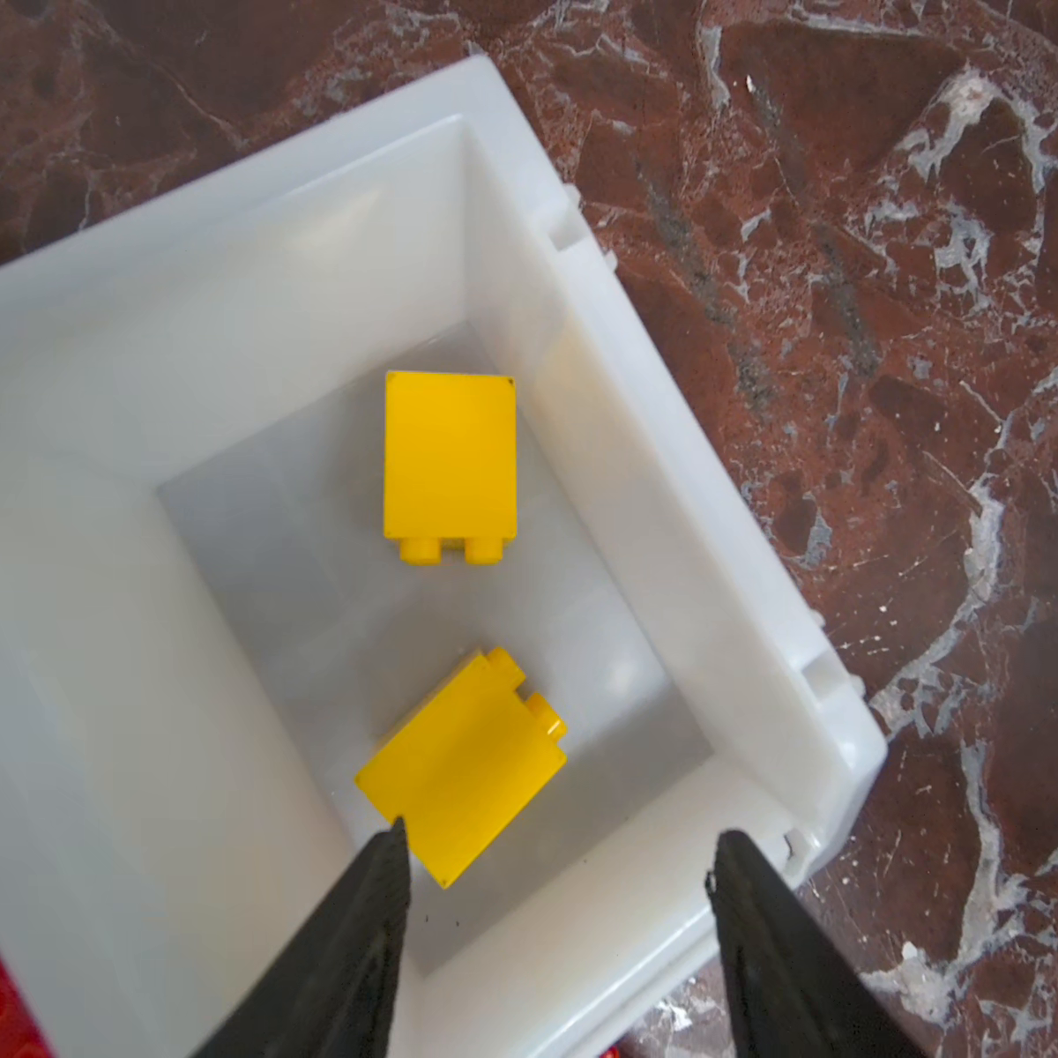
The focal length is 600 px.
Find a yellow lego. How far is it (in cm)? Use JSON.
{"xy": [455, 773], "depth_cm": 13.7}
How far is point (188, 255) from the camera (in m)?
0.100
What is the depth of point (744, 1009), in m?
0.080
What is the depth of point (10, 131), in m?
0.173
